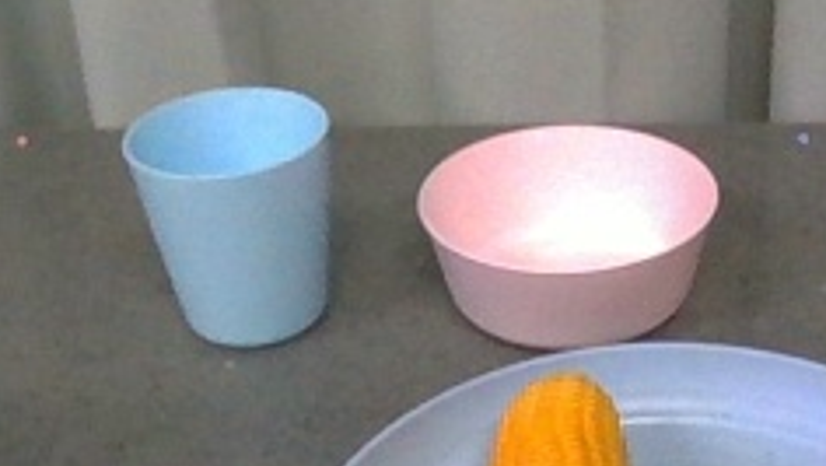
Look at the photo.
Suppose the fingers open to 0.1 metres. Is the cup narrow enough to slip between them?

yes

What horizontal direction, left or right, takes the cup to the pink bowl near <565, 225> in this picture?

right

